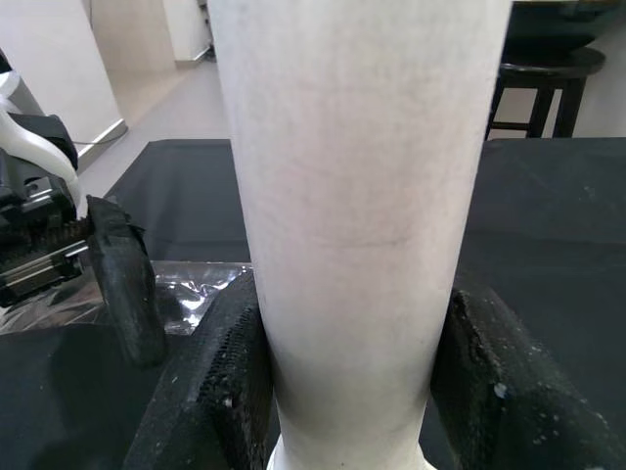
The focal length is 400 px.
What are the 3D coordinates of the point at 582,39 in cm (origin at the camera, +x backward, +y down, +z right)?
(-84.8, -41.0, 57.6)

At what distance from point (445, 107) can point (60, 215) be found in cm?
17.7

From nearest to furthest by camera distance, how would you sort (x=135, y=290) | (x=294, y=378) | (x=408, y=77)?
(x=408, y=77)
(x=294, y=378)
(x=135, y=290)

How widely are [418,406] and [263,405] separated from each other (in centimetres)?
3.0

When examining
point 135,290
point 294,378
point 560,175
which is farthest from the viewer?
point 560,175

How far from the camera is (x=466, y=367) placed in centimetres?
6.4

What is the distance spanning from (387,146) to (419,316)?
0.027 m

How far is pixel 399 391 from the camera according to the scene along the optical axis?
69mm

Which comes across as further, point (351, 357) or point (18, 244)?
point (18, 244)

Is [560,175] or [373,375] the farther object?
[560,175]

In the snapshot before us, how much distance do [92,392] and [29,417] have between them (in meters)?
0.030

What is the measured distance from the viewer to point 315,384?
0.067 meters

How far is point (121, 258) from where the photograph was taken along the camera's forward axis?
6.59 inches

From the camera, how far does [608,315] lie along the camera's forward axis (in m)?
0.286

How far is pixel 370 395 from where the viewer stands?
6.8cm

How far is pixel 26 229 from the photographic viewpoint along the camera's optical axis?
0.168 m

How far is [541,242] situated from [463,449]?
1.096 ft

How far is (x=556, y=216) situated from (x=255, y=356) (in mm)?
397

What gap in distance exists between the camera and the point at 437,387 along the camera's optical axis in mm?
75

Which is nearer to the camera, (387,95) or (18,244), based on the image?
(387,95)

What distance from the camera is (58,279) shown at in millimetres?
173

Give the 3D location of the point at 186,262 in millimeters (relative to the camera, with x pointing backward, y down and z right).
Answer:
(-317, 25, -101)

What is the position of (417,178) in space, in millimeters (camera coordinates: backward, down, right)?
(-51, -7, 13)
